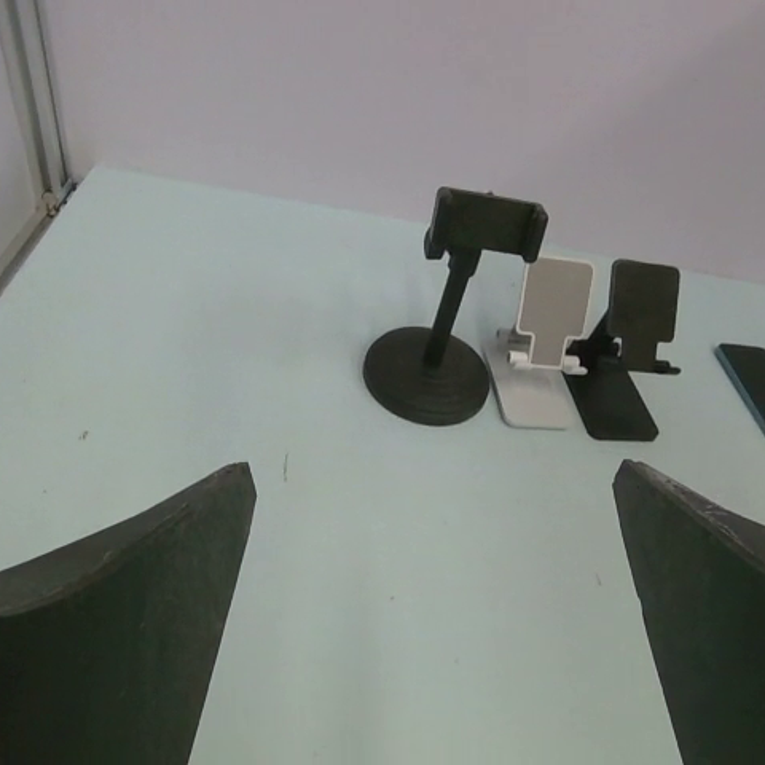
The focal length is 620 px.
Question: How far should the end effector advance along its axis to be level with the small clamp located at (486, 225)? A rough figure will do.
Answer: 26 centimetres

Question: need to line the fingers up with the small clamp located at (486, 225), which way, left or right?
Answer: Right

